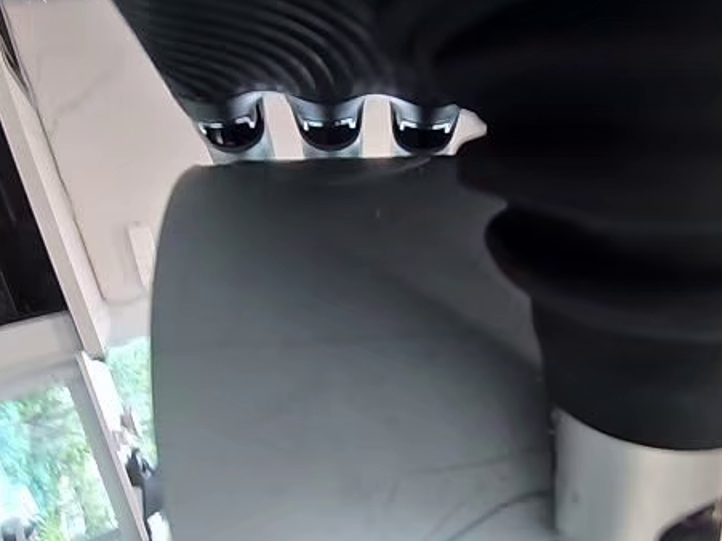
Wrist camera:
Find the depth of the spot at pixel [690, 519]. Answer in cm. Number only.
6.3

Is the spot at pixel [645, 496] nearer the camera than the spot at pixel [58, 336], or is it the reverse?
spot at pixel [645, 496]

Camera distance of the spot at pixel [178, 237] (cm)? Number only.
9.0

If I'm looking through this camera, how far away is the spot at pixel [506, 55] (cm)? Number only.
5.2

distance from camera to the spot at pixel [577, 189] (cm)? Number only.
5.1

